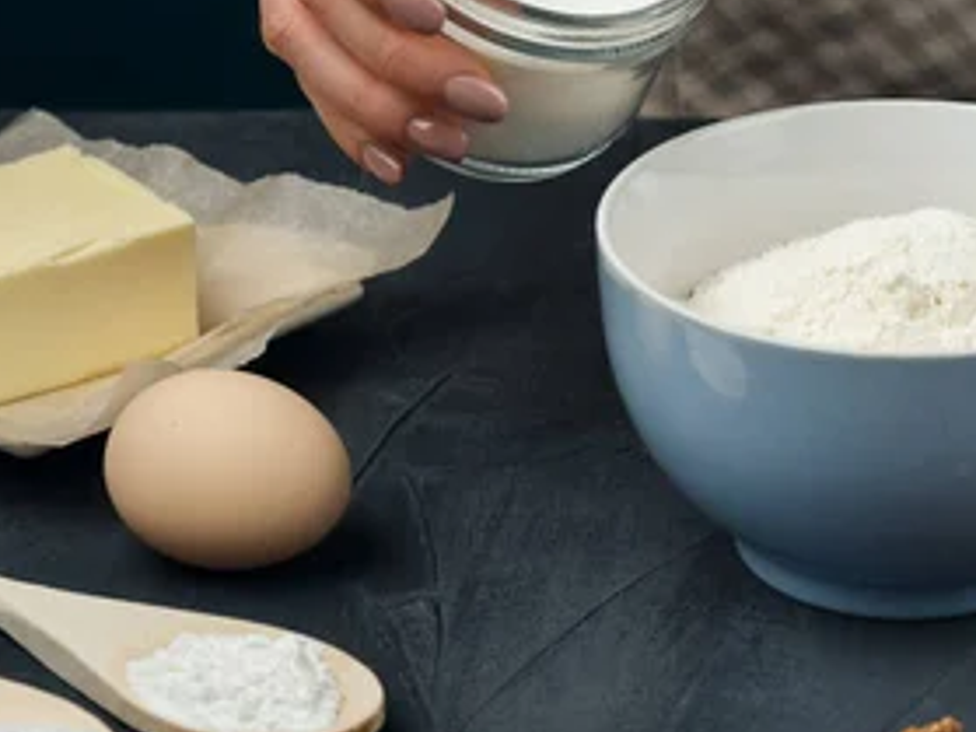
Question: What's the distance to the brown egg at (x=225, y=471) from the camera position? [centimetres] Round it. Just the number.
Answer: 87

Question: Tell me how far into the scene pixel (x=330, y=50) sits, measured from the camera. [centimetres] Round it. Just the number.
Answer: 93

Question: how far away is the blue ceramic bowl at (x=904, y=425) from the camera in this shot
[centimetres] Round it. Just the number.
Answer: 83

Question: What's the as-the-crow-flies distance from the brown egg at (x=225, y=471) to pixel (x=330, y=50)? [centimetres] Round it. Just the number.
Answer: 12

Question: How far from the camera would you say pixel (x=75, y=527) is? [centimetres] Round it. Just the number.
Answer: 90

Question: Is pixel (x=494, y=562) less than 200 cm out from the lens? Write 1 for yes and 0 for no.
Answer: 1

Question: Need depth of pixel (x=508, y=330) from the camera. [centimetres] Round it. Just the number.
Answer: 100

